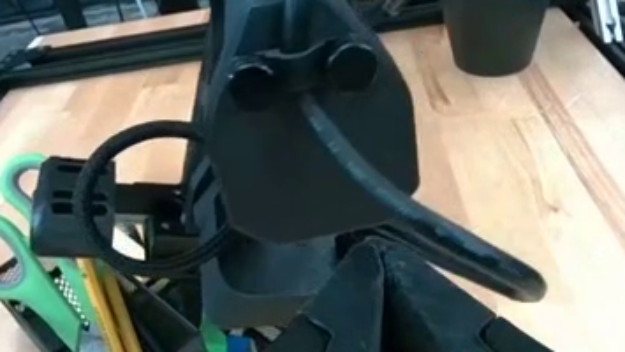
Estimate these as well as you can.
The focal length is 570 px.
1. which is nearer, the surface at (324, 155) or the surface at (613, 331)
the surface at (324, 155)
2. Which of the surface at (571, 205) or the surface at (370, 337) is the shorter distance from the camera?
the surface at (370, 337)
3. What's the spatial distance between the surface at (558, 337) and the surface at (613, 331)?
roughly 0.033 metres
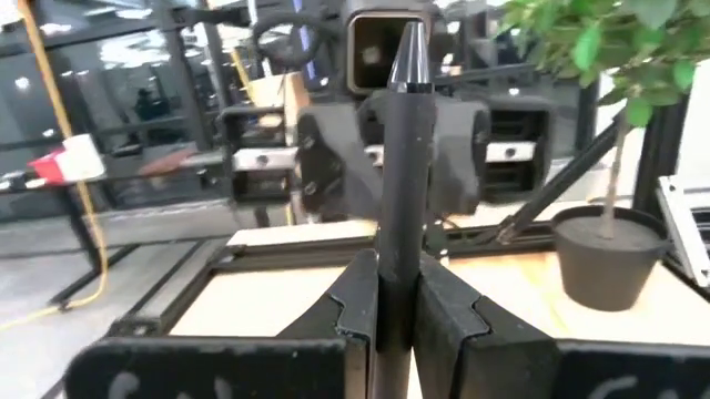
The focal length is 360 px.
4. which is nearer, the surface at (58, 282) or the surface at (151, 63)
the surface at (58, 282)
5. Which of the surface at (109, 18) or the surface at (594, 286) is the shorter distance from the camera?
the surface at (594, 286)
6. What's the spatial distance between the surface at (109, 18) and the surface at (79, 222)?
roughly 1.865 metres
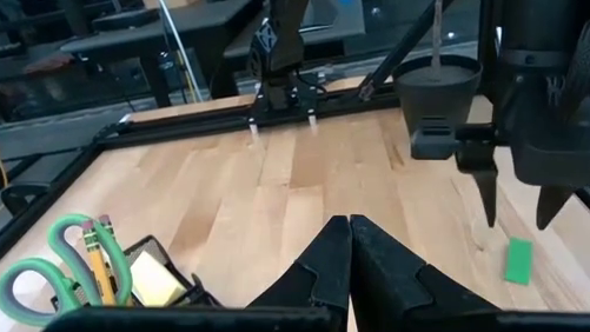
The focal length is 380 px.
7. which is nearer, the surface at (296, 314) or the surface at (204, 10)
the surface at (296, 314)
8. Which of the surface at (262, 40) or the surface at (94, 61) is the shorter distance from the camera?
the surface at (262, 40)
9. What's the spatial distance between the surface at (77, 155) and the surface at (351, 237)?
roughly 0.763 metres
